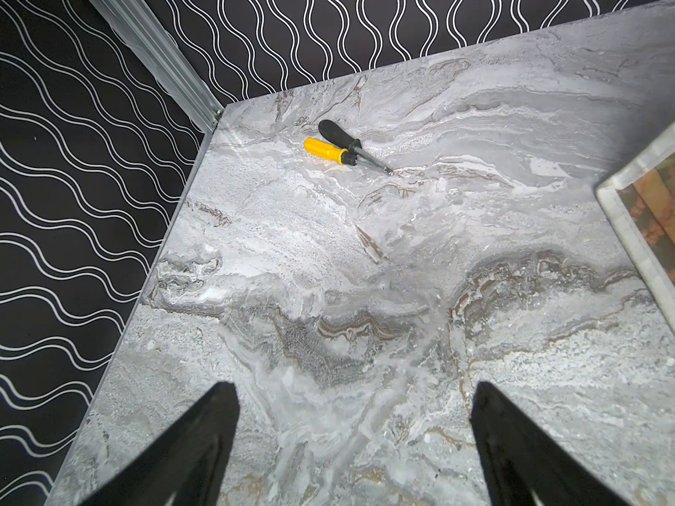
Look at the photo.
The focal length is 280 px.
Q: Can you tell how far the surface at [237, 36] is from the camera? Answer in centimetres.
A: Around 44.3cm.
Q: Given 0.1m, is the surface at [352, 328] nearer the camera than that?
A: no
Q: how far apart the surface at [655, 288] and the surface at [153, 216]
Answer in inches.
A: The distance is about 22.9in.
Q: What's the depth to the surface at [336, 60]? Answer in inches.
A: I'd say 17.6in.
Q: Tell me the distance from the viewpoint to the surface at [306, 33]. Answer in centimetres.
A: That's 42.4cm.
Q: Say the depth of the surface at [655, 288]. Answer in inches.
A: Maybe 7.6in.
